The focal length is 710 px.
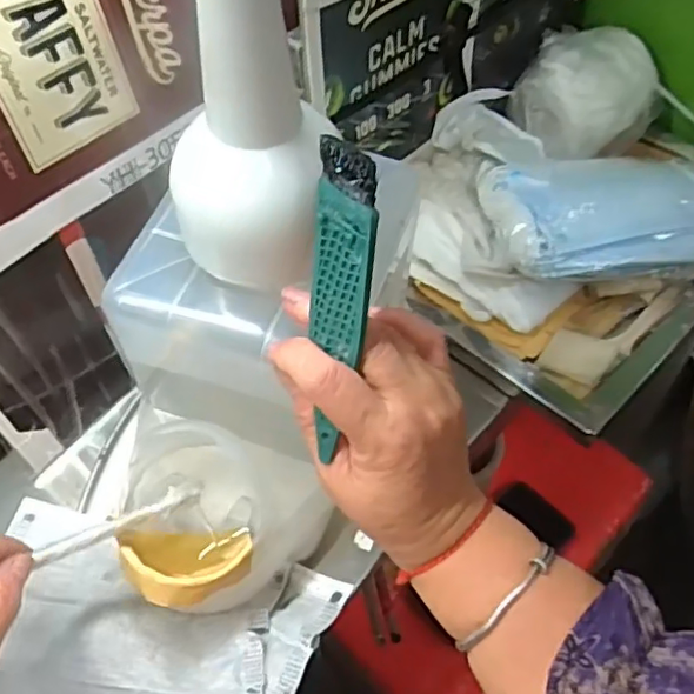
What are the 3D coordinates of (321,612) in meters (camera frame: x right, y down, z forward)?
(-0.015, 0.155, 0.412)

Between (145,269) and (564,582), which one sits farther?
(145,269)

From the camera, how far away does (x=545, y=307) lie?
0.549 m

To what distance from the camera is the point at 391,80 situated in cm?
51.6

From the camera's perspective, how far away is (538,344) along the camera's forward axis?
53.7 centimetres

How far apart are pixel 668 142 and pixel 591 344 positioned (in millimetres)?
275

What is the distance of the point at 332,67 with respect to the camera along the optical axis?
462 mm

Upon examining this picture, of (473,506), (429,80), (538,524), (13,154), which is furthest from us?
(538,524)

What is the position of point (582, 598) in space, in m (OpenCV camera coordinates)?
(0.104, 0.110, 0.310)

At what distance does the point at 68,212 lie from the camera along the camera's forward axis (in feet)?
1.380

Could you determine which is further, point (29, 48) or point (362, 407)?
point (29, 48)

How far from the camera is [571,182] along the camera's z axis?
53.2 centimetres

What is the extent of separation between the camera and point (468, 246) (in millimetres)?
548

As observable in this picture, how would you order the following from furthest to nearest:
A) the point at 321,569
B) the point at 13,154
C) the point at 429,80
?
1. the point at 429,80
2. the point at 321,569
3. the point at 13,154

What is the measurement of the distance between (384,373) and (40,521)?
0.267 meters

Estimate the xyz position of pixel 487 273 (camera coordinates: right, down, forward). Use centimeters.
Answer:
(10.8, -5.7, 54.3)

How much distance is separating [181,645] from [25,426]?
0.185m

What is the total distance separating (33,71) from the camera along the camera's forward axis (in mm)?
366

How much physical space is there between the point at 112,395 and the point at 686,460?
85.6cm

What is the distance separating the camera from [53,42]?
0.367 metres

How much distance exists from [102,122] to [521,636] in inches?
13.83

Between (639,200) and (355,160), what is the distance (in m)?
0.324

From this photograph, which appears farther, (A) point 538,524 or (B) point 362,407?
(A) point 538,524
